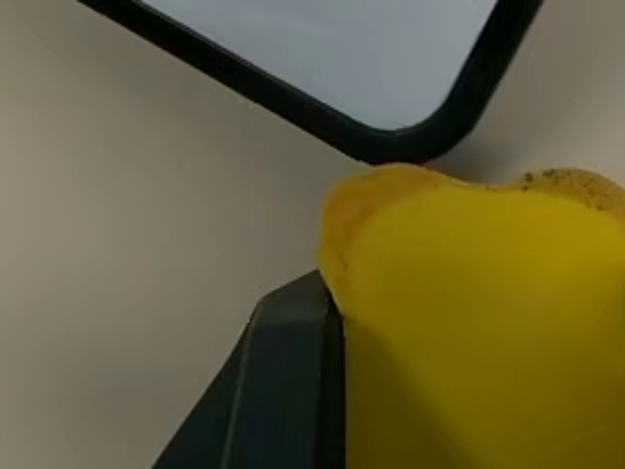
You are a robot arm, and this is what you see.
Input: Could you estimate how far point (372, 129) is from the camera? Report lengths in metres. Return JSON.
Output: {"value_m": 0.112}
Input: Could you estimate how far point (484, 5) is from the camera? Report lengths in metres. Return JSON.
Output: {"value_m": 0.106}
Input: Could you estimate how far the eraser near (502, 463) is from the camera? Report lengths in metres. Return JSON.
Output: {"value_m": 0.079}
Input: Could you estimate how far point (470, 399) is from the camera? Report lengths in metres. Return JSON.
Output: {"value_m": 0.082}
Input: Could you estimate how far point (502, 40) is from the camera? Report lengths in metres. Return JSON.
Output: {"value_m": 0.106}
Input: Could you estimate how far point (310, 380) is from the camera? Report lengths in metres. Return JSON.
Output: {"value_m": 0.075}
